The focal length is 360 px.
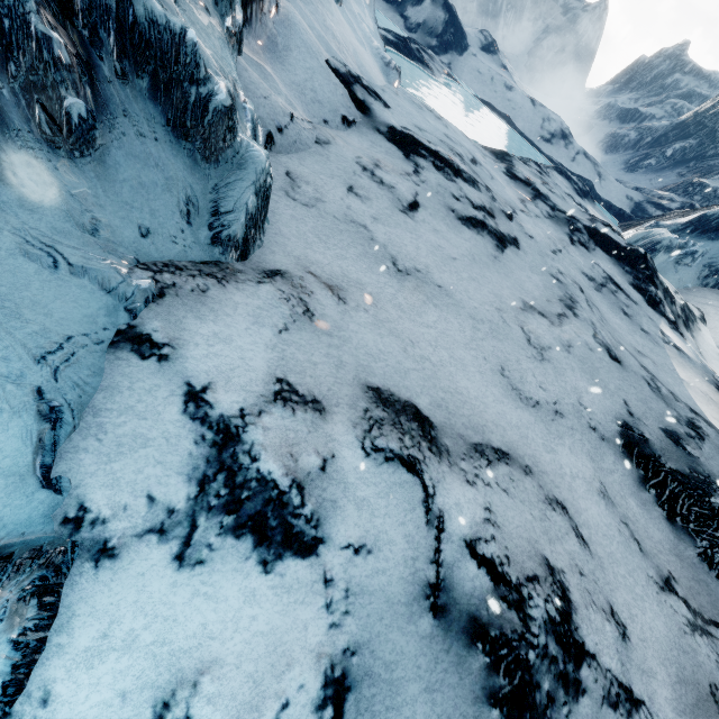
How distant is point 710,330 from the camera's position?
18312 mm

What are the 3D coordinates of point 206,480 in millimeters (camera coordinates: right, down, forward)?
(-1064, 838, 2494)

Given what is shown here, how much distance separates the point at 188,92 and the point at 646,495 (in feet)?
27.4

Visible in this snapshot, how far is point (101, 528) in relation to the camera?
84.4 inches

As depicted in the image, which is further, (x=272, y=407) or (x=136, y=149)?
(x=136, y=149)

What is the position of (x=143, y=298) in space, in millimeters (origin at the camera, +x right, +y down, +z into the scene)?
(-1769, -501, 2941)

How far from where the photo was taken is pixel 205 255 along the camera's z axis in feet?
12.2

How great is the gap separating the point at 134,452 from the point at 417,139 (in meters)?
10.2

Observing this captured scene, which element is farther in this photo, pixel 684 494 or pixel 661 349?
pixel 661 349

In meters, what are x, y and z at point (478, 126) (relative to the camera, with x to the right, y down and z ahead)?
(8.35, -16.42, 25.33)

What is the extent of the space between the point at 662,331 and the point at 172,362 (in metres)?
15.5

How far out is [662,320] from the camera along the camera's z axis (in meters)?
13.3

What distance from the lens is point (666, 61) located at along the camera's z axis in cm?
7475

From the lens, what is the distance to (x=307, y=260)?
4.87 meters

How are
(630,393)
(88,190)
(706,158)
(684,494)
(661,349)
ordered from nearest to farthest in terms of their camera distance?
(88,190) → (684,494) → (630,393) → (661,349) → (706,158)

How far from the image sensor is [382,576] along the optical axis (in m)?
2.77

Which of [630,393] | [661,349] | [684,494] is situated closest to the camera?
[684,494]

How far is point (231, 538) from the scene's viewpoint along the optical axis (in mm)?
2395

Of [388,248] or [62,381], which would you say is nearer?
[62,381]

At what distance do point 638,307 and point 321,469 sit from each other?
14.8 m

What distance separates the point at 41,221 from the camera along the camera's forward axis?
2.63m

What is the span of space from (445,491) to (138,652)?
2.54 m

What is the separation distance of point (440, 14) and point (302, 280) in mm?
47505
